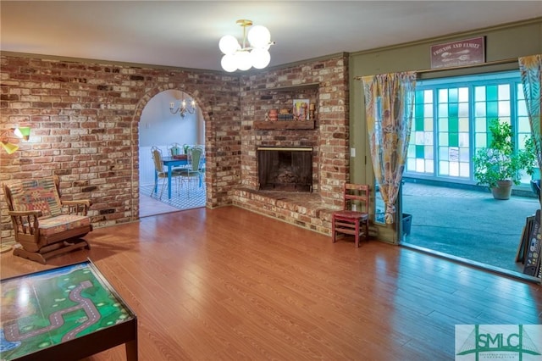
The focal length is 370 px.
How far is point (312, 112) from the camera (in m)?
5.902
